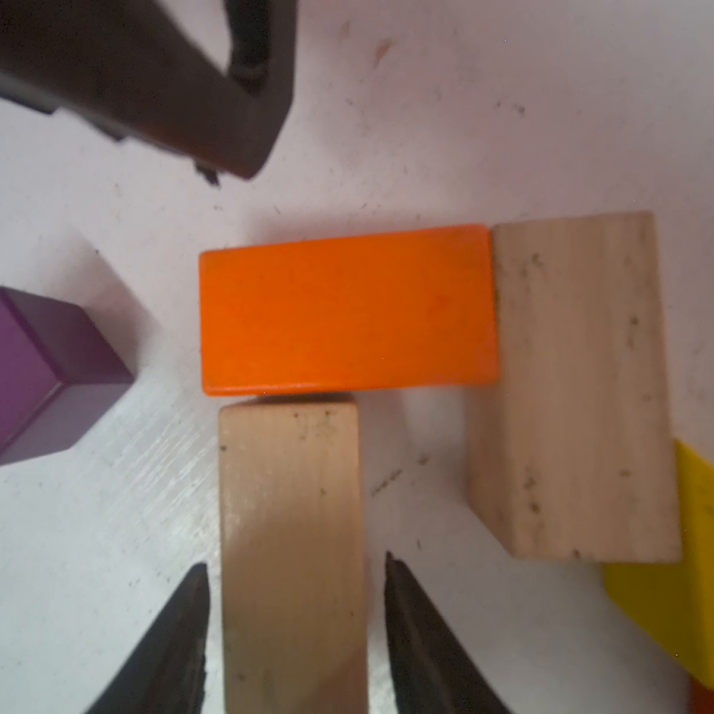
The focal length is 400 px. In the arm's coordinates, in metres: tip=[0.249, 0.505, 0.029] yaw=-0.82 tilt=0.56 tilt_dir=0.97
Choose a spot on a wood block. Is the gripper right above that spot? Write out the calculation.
Wood block: at (294, 586)
Going straight down, the gripper lands at: (305, 585)
Offset right in the image ≈ 0.000 m
Offset up in the image ≈ 0.006 m
Image right, in the arm's axes = (cos(yaw), sin(yaw)) = (cos(-0.82), sin(-0.82)) = (0.682, -0.731)
Image up, in the arm's axes = (-sin(yaw), cos(yaw)) = (0.731, 0.682)
Move = offset right × image right + offset up × image up = 0.000 × (0.682, -0.731) + 0.006 × (0.731, 0.682) = (0.004, 0.004) m
New position = tip + move = (0.249, 0.505) + (0.004, 0.004) = (0.253, 0.509) m
Length of the move = √(0.004² + 0.004²) = 0.006 m
Lined up (within 0.02 m)? 0.006 < 0.02, so yes
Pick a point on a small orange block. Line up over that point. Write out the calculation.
Small orange block: at (365, 310)
Going straight down, the gripper lands at: (305, 585)
Offset right in the image ≈ 0.014 m
Offset up in the image ≈ 0.058 m
Image right, in the arm's axes = (cos(yaw), sin(yaw)) = (cos(-0.82), sin(-0.82)) = (0.682, -0.731)
Image up, in the arm's axes = (-sin(yaw), cos(yaw)) = (0.731, 0.682)
Move = offset right × image right + offset up × image up = 0.014 × (0.682, -0.731) + 0.058 × (0.731, 0.682) = (0.052, 0.029) m
New position = tip + move = (0.249, 0.505) + (0.052, 0.029) = (0.301, 0.534) m
Length of the move = √(0.052² + 0.029²) = 0.060 m
Already lined up (within 0.02 m)? 0.060 ≥ 0.02, so no
